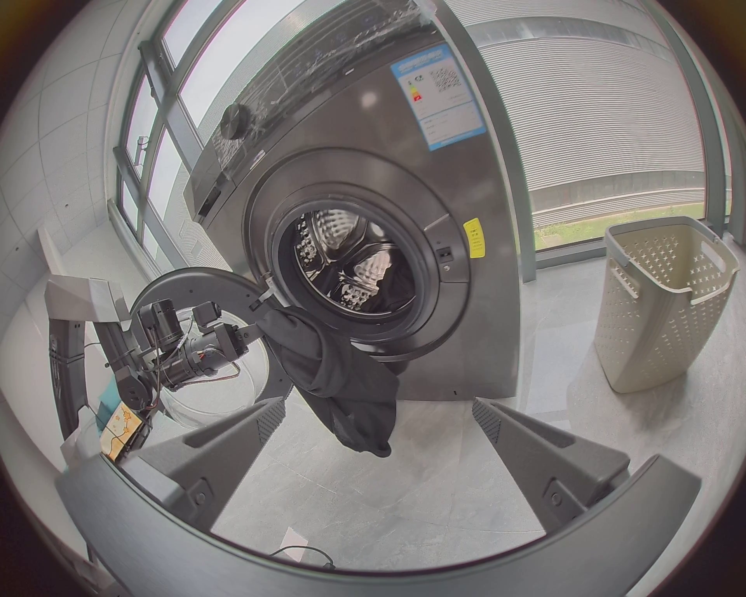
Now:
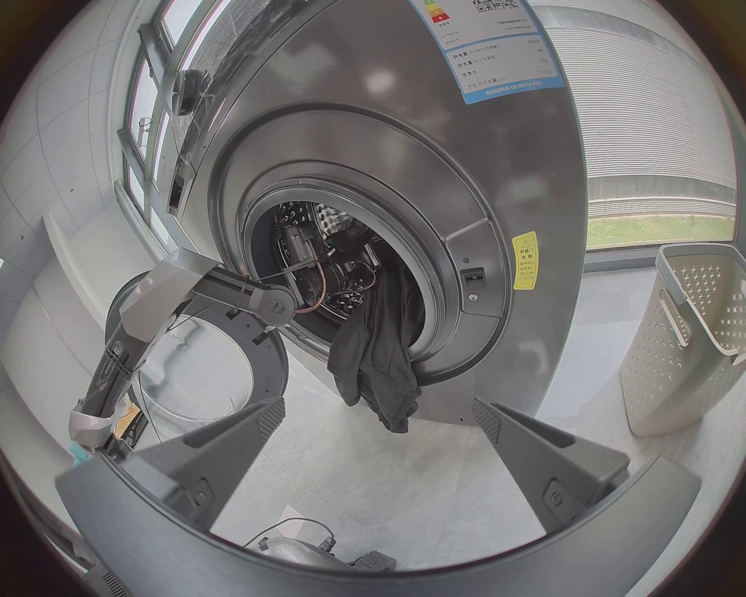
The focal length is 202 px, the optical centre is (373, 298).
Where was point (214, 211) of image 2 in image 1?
[243, 218]
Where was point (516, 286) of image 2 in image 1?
[472, 255]
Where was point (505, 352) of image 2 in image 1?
[478, 312]
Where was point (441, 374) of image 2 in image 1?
[432, 344]
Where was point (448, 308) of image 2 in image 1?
[431, 280]
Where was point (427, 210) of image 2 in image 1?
[410, 211]
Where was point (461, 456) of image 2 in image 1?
[460, 428]
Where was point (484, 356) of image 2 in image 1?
[462, 318]
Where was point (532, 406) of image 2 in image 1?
[513, 367]
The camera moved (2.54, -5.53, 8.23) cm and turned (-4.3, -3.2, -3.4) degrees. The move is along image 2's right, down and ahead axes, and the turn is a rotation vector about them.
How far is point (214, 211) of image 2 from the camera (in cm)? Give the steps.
In image 1: (243, 218)
Lens distortion: too large to triangulate
Estimated depth ≈ 24.1 cm
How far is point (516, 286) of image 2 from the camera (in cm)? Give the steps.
In image 1: (472, 255)
Lens distortion: too large to triangulate
Estimated depth ≈ 15.3 cm
